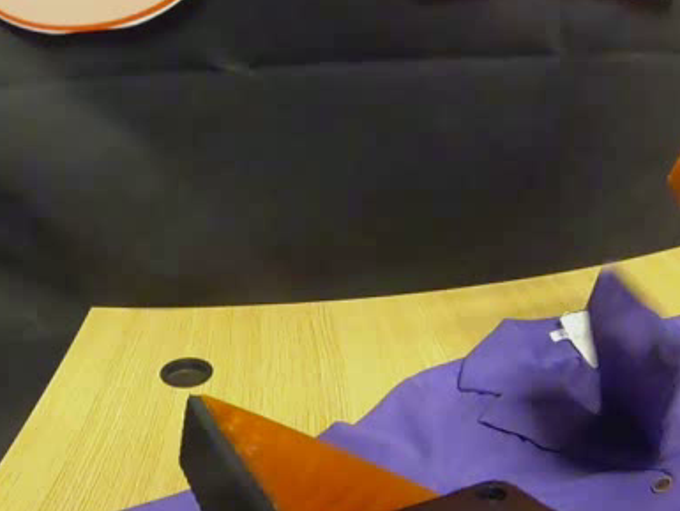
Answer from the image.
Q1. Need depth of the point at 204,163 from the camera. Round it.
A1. ~23 inches

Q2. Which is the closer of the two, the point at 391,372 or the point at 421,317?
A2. The point at 391,372

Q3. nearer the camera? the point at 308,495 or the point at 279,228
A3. The point at 308,495

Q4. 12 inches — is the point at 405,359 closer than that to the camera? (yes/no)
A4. No

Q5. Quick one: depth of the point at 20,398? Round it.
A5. ~27 inches

